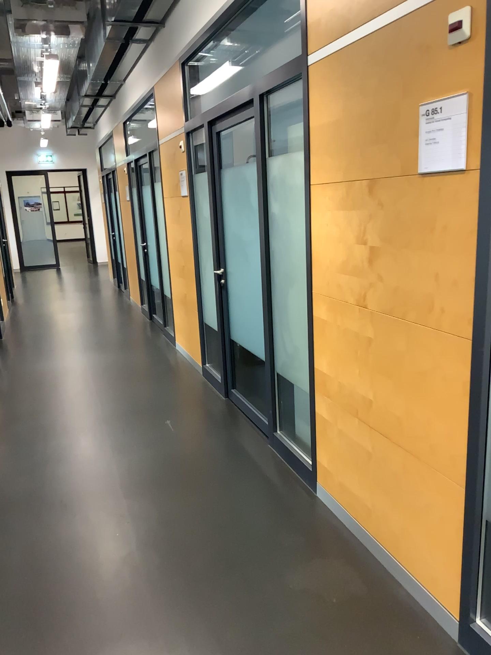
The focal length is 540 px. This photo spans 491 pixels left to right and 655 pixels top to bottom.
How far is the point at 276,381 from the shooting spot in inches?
154

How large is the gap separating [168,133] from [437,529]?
3.91 m

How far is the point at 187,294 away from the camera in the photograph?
500 centimetres

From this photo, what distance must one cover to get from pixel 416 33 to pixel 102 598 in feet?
7.61

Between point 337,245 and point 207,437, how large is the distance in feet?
5.73

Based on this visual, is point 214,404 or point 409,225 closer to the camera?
point 409,225

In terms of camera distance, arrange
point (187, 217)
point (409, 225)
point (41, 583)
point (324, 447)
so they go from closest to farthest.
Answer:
1. point (409, 225)
2. point (41, 583)
3. point (324, 447)
4. point (187, 217)

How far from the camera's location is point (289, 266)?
2.94 metres

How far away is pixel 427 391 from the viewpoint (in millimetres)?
1866

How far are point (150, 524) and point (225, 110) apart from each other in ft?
8.23

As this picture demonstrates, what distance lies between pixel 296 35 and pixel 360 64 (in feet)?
1.93

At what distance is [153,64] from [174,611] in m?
4.40

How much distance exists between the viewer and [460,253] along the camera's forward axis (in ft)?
5.38

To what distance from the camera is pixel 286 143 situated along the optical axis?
2.96 meters

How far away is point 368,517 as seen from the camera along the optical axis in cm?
236

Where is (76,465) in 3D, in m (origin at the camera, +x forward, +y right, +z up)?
(3.21, -0.99, -0.86)

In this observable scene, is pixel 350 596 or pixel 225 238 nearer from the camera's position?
pixel 350 596

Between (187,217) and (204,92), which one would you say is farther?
(187,217)

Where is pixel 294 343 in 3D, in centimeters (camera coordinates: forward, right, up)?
(303, 28, -13)

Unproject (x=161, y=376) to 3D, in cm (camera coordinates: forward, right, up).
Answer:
(472, -72, -48)

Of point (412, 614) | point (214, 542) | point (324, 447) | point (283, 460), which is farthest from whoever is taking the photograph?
point (283, 460)

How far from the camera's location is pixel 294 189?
9.61ft

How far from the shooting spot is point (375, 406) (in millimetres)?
2191
